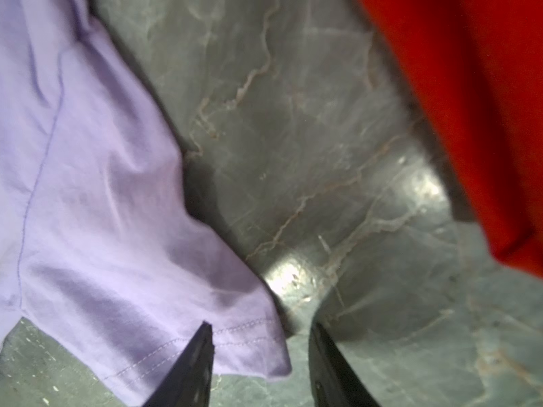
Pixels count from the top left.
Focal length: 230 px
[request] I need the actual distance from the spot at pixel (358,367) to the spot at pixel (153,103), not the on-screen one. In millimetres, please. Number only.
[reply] 124
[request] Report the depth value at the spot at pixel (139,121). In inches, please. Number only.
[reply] 3.0
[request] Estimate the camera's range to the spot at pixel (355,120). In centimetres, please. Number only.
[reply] 6.3
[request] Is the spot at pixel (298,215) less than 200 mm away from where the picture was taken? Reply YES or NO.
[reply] YES
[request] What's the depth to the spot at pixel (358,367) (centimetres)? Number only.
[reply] 9.6
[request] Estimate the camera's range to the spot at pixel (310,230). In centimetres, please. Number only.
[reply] 7.8
